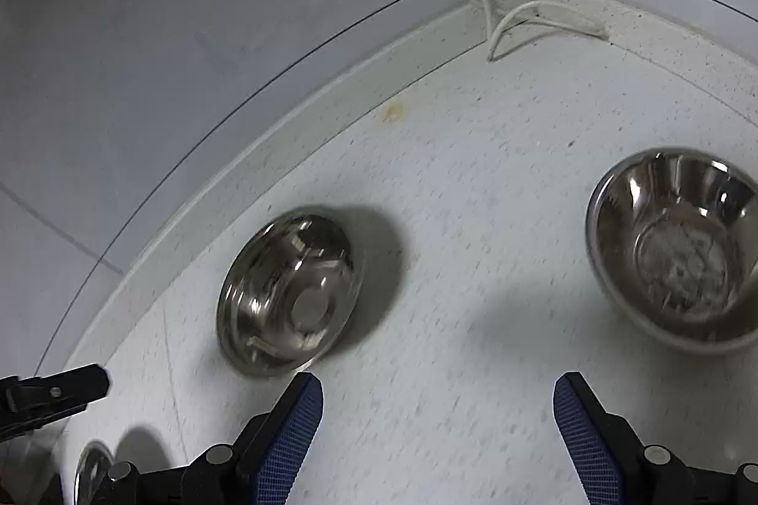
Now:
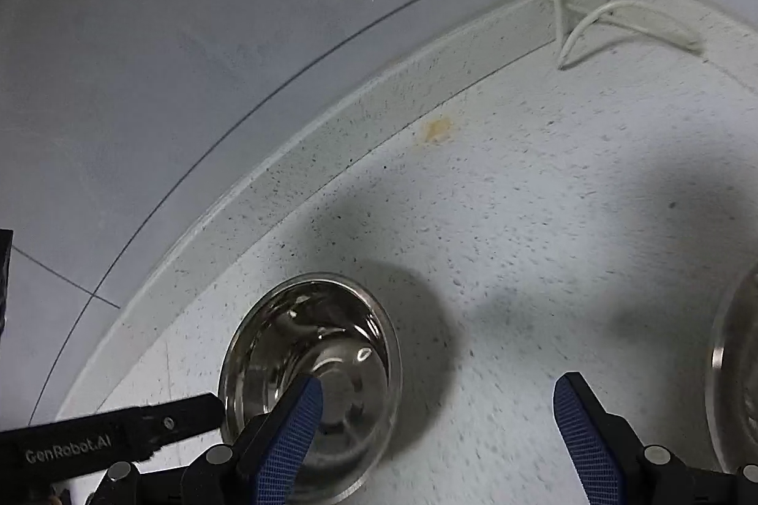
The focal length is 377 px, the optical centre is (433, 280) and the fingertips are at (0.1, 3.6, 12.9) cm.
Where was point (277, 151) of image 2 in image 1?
[267, 131]
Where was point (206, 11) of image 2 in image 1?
[216, 20]
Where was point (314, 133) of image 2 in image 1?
[296, 116]
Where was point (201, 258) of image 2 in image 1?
[199, 224]
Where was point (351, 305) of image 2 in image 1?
[325, 228]
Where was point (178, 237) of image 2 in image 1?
[180, 206]
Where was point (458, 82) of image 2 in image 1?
[409, 75]
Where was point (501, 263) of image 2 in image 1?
[438, 195]
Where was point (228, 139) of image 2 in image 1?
[226, 123]
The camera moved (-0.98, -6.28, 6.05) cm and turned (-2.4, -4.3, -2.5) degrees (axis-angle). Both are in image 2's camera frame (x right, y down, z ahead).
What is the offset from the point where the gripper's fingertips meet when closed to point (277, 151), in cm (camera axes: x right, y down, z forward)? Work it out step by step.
Same point in image 1: (267, 131)
Lens distortion: too large to triangulate
Depth: about 25.9 cm
Right of the camera: about -11.9 cm
Down from the camera: about -9.9 cm
From the fingertips = (right, down, depth) - fingertips = (-11.9, -9.9, 25.9) - (0.1, 3.6, 12.9) = (-12.0, -13.5, 13.0) cm
Between the fingers? no
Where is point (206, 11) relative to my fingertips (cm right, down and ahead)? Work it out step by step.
Same point in image 1: (216, 20)
Lens distortion: too large to triangulate
Depth: about 15.8 cm
Right of the camera: about -14.3 cm
Down from the camera: about -17.0 cm
From the fingertips = (right, down, depth) - fingertips = (-14.3, -17.0, 15.8) - (0.1, 3.6, 12.9) = (-14.4, -20.6, 2.9) cm
Between the fingers? no
